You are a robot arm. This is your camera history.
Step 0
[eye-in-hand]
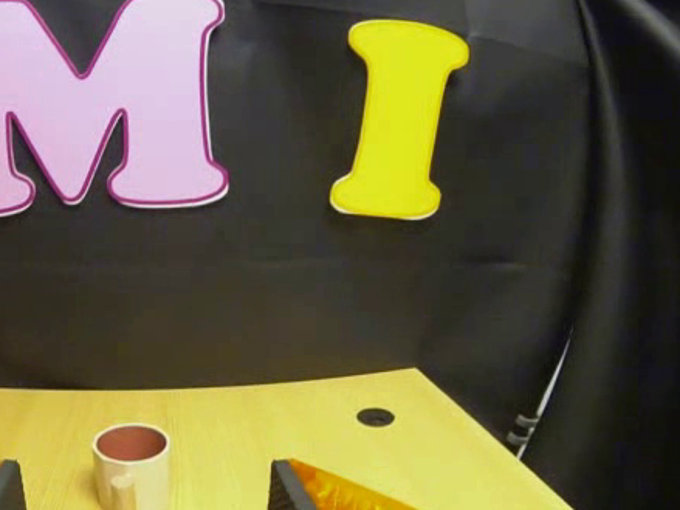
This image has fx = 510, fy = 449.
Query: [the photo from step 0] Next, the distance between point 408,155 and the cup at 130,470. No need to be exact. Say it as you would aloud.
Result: five hundred fifty-six millimetres
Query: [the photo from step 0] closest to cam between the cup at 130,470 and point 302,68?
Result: the cup at 130,470
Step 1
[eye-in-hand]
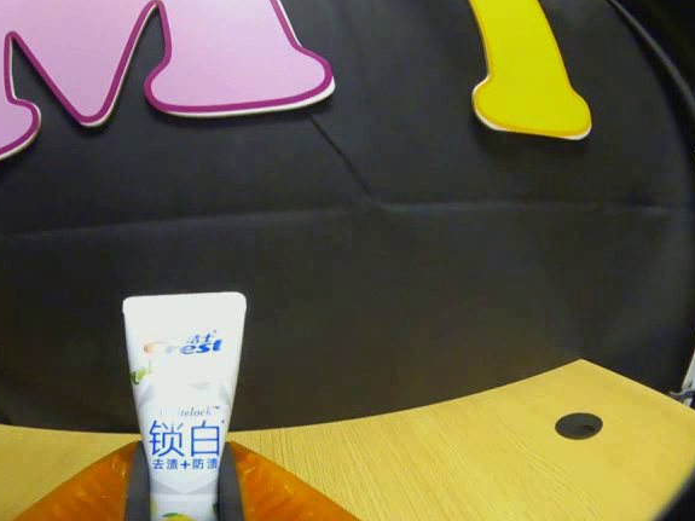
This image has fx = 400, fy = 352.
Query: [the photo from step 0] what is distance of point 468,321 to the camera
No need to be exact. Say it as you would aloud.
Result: eight hundred forty-five millimetres
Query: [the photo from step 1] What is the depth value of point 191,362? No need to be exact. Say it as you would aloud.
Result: one hundred eleven millimetres
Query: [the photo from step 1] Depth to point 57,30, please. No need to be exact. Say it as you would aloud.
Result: two hundred nine millimetres
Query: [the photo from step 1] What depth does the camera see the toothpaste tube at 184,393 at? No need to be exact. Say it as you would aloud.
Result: one hundred eleven millimetres
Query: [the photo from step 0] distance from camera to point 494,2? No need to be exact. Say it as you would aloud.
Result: six hundred sixty-nine millimetres
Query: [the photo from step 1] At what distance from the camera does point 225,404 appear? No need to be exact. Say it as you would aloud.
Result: one hundred eighteen millimetres
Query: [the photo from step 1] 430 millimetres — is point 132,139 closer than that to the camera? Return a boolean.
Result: true
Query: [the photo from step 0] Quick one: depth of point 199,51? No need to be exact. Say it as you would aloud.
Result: five hundred forty-eight millimetres
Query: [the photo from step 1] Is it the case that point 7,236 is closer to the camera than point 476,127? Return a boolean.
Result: true
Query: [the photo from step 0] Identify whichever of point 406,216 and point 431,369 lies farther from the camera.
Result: point 431,369
